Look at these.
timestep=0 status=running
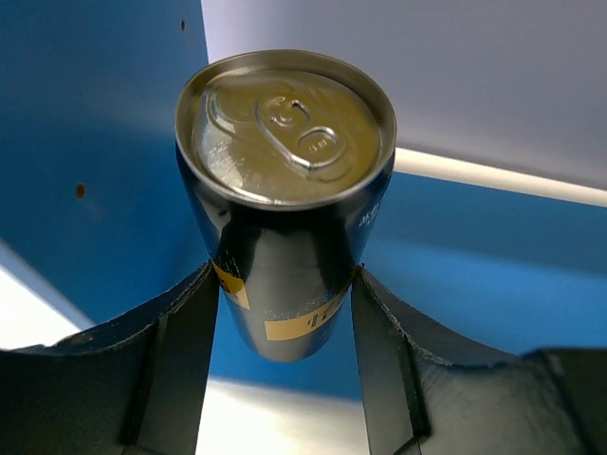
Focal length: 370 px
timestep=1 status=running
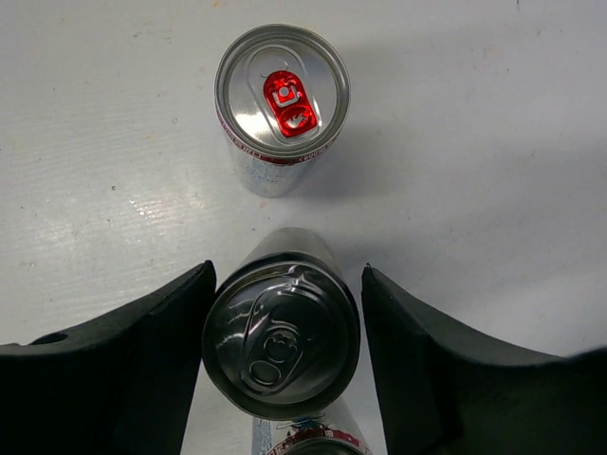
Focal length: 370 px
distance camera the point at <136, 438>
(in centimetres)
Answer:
8.3
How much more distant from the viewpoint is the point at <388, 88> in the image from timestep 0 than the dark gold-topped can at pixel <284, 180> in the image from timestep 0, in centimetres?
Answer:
23.7
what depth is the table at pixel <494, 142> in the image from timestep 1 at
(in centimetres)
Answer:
29.2
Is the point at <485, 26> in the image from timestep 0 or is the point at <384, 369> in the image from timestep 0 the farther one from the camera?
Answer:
point at <485, 26> in the image from timestep 0
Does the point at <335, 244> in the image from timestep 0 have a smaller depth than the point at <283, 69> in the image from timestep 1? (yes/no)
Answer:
yes
